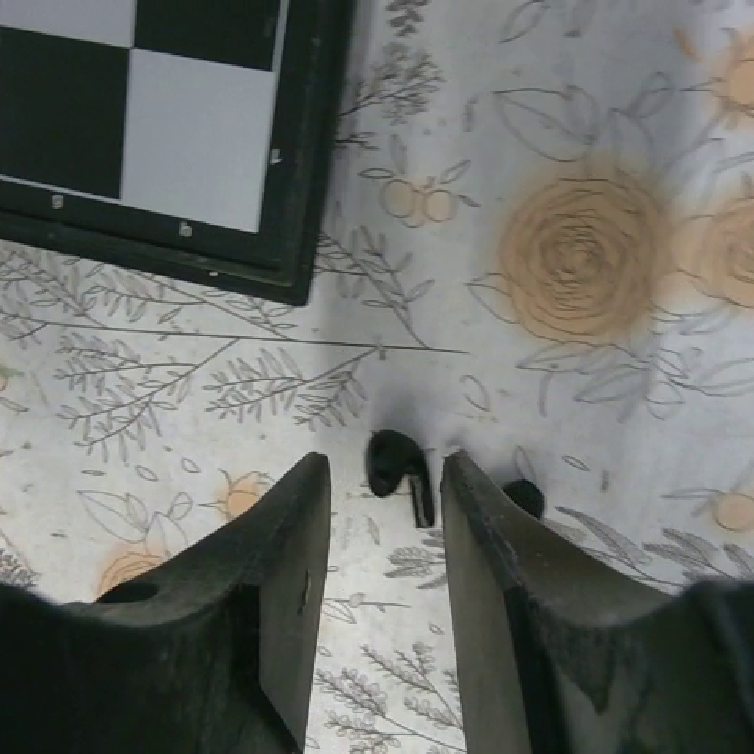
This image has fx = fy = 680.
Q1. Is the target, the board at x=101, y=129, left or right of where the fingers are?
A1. left

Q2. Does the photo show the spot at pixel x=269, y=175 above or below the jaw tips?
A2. Above.

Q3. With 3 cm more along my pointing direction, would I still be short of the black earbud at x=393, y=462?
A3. No.

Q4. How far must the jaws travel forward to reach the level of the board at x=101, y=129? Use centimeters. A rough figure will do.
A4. 7

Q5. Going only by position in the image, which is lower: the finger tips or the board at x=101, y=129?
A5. The finger tips.

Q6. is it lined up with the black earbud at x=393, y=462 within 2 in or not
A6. Yes.

